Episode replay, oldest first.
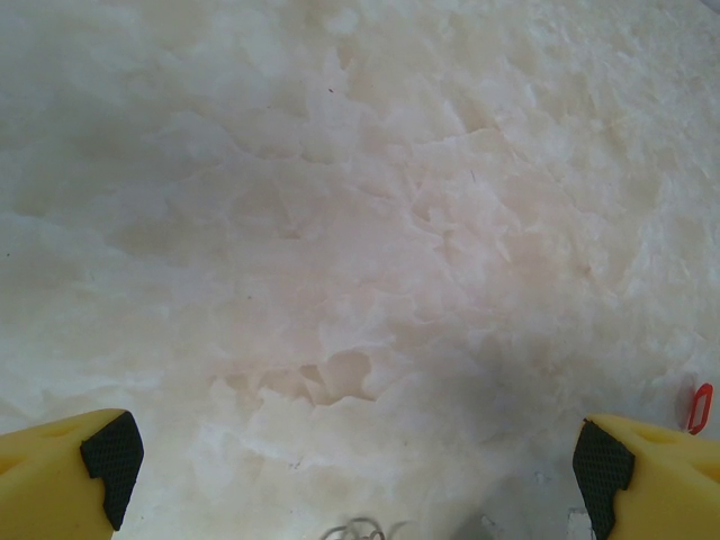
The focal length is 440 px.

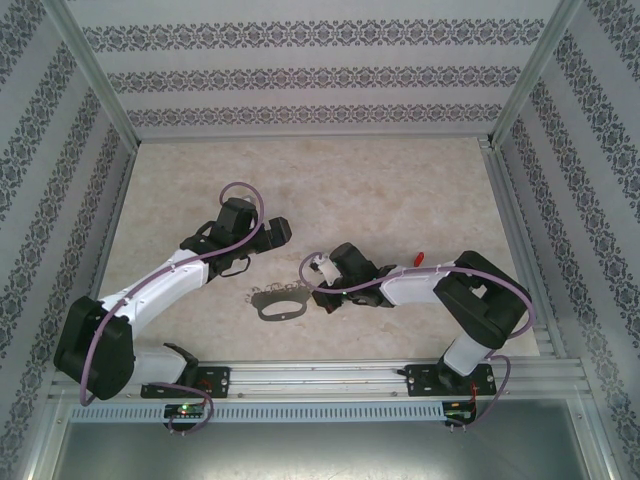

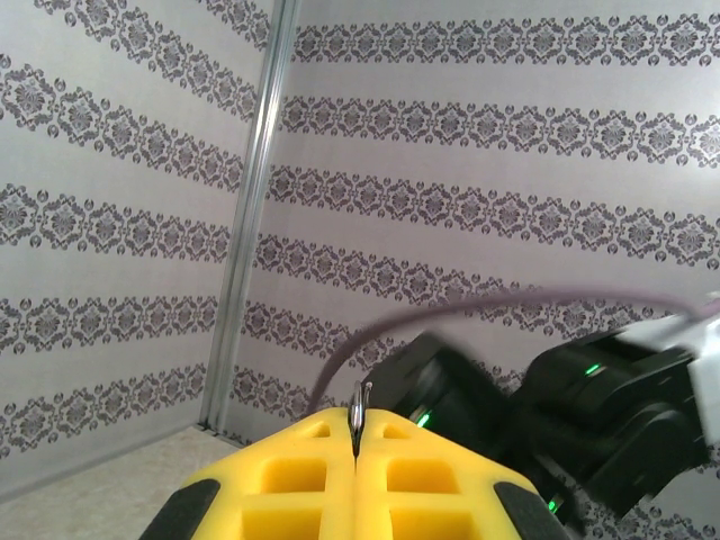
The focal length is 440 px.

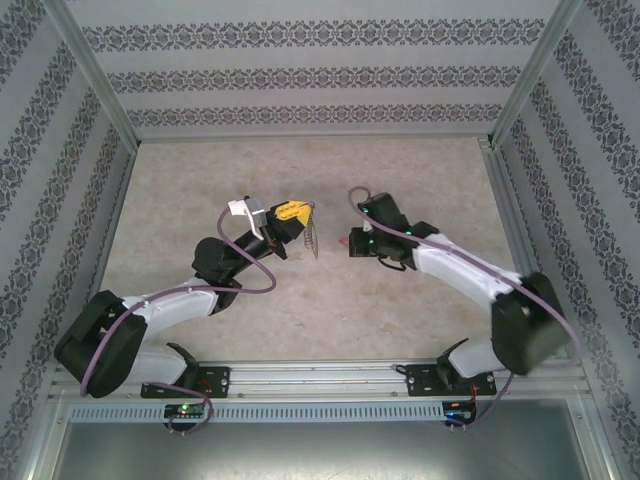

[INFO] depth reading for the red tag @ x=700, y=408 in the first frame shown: 15 inches.
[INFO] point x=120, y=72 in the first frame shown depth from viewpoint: 8 inches.
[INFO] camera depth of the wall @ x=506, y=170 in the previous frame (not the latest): 27 inches.
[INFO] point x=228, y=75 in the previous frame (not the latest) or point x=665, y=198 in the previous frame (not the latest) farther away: Point x=228, y=75 in the previous frame (not the latest).
